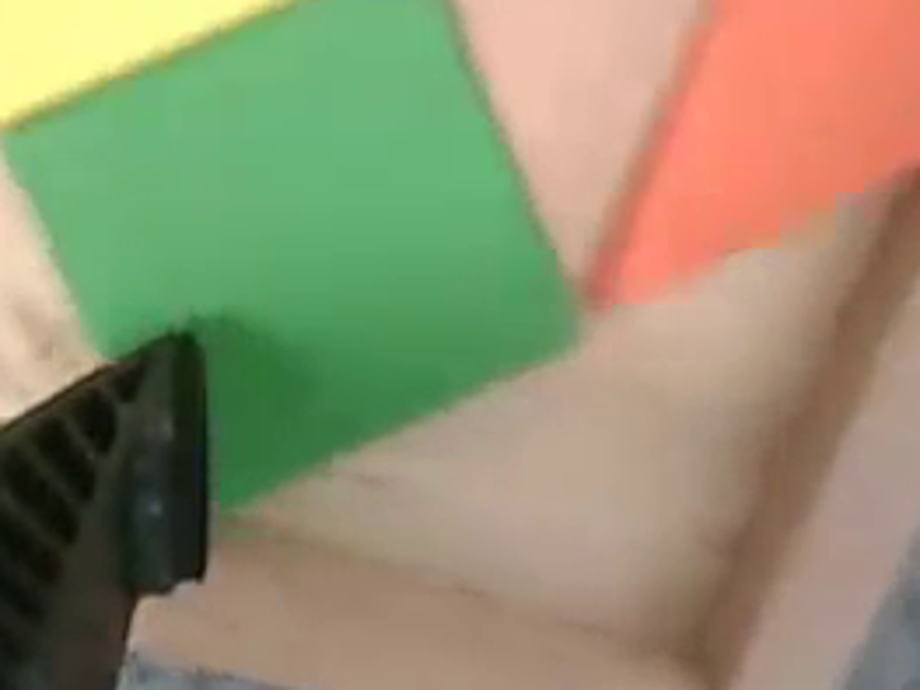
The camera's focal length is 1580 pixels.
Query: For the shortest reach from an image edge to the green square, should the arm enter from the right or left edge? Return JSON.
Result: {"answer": "left"}
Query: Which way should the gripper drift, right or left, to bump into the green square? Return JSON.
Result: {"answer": "left"}
